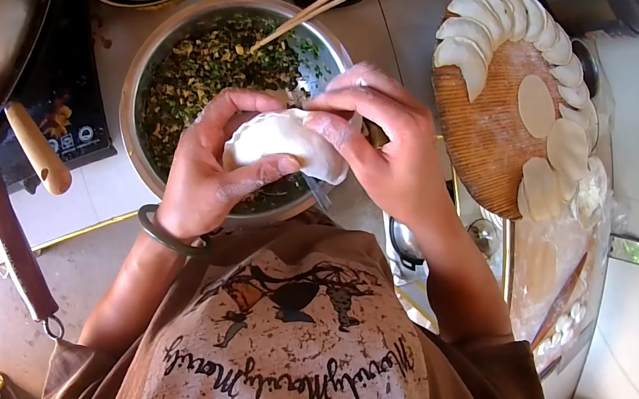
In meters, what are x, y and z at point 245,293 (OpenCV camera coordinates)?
(-0.056, 0.072, 0.253)

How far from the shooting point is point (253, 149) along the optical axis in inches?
9.71

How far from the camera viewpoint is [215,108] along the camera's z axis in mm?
239

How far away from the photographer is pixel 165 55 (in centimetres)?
40.7

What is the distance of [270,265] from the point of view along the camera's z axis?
309mm

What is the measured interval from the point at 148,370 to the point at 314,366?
0.107 m

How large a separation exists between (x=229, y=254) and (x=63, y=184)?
191 millimetres

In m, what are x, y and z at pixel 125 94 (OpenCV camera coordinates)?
(-0.235, -0.141, 0.367)

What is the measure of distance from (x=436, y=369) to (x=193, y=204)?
20.9 centimetres

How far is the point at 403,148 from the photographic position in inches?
8.76

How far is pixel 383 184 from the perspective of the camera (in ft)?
0.776

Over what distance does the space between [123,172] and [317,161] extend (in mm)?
374

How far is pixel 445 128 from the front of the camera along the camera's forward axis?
17.87 inches

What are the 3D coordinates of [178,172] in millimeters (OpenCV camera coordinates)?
(-104, -22, 240)

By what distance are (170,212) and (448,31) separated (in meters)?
0.426

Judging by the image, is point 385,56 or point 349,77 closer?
point 349,77

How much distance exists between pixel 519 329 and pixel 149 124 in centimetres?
94.8

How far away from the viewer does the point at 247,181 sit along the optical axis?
0.788ft

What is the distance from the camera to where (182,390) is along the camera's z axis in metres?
0.165
